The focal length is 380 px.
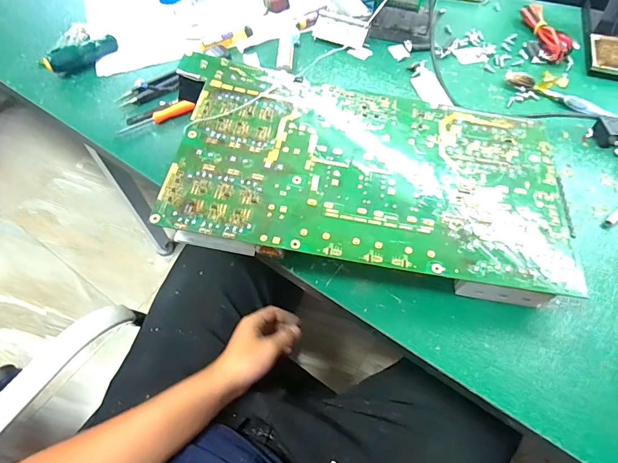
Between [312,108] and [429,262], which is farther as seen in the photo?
[312,108]

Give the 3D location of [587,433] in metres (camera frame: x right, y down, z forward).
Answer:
(0.197, 0.143, 0.272)

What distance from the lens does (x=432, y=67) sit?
484mm

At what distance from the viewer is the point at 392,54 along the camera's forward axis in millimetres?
505

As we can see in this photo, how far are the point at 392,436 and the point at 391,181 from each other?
29.8 cm

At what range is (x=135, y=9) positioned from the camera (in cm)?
53.4

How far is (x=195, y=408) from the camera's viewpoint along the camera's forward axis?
41.3 centimetres

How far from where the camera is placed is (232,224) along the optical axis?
303mm

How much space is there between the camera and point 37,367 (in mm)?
446

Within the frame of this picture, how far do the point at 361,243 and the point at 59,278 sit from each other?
1330 mm

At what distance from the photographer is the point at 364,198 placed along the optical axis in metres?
0.328

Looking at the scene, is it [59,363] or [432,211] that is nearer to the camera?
[432,211]

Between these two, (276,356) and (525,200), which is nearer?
(525,200)

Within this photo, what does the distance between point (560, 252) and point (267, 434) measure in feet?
1.217

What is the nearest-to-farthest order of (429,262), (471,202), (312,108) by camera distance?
(429,262) < (471,202) < (312,108)

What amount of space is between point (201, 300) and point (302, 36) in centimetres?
38.1

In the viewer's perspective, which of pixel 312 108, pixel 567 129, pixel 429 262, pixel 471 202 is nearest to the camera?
pixel 429 262

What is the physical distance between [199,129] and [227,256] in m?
0.249

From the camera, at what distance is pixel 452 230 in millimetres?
316

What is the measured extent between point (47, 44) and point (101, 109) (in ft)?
0.647

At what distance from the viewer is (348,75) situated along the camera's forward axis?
478mm

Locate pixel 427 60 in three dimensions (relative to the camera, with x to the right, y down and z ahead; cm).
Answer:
(15.0, -21.6, 48.7)

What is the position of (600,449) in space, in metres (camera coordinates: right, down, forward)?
(0.201, 0.151, 0.266)
